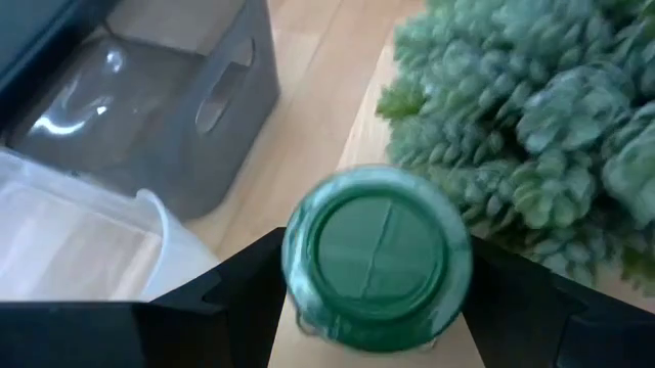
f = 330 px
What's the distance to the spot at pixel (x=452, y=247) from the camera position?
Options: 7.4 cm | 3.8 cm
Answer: 7.4 cm
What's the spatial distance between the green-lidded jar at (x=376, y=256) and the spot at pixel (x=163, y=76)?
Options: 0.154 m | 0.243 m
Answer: 0.243 m
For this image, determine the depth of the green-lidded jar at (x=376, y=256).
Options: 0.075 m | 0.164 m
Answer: 0.075 m
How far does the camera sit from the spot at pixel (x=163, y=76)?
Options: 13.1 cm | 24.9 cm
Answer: 24.9 cm
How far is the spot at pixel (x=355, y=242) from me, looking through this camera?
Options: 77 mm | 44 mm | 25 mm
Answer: 77 mm
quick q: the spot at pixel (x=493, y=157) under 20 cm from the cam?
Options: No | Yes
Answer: Yes
